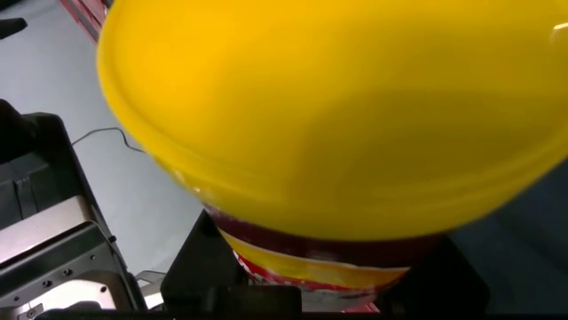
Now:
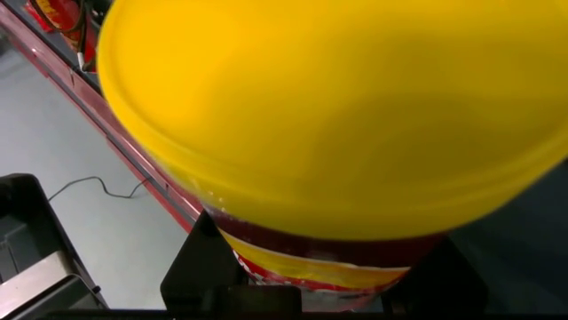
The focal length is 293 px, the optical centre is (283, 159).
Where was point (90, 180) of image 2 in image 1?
[113, 130]
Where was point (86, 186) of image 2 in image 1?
[108, 136]
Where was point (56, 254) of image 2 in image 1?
[76, 198]
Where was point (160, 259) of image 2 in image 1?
[174, 216]
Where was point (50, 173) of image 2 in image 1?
[76, 117]
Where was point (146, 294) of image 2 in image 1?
[162, 247]
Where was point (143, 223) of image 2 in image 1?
[160, 179]
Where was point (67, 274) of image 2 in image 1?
[85, 220]
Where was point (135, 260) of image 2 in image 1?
[150, 213]
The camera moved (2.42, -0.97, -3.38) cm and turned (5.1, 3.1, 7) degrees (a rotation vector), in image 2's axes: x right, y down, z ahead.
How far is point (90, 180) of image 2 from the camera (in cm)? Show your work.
In image 1: (113, 130)
Lens distortion: small
With the camera's turn undone = (113, 130) rotated by (-5.1, -3.1, -7) degrees = (91, 178)
Shift in y = 178 - 180 = -2 px, too small to triangulate
Depth by eye ~ 146.7 cm
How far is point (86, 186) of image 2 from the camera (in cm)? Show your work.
In image 1: (108, 136)
Lens distortion: small
With the camera's turn undone = (108, 136) rotated by (-5.1, -3.1, -7) degrees = (86, 185)
Shift in y = 185 - 186 = -1 px, too small to triangulate
Depth by eye ~ 145.5 cm
